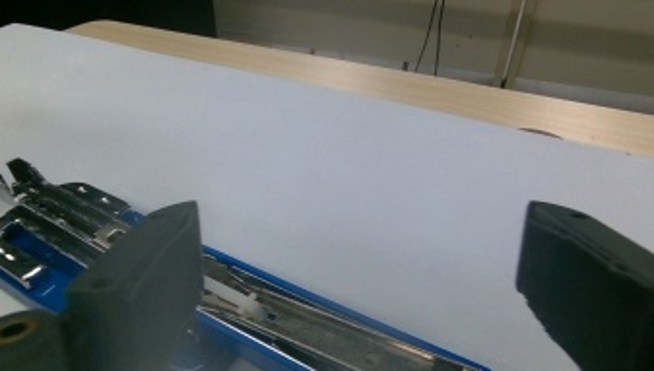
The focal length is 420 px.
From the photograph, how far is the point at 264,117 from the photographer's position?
0.286 meters

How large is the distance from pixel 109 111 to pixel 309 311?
0.812ft

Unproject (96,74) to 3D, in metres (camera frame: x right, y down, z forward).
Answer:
(-0.192, -0.092, 0.350)

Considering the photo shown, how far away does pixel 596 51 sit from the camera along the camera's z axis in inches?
46.84

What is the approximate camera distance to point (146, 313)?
0.065m

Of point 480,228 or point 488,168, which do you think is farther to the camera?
point 488,168

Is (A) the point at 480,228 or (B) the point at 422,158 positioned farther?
(B) the point at 422,158

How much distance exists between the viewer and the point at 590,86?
4.087 feet

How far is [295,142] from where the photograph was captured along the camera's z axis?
261mm

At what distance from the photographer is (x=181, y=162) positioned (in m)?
0.248

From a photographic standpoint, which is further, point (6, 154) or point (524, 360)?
point (6, 154)

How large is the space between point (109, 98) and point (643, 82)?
1376mm

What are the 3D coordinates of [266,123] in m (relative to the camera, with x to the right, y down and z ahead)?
(-0.040, -0.041, 0.280)

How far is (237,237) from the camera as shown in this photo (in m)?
0.198

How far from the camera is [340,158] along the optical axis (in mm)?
248

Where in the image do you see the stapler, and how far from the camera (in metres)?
[243, 305], 0.129 metres

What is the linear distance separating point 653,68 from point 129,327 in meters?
1.467

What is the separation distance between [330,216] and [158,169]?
108 mm
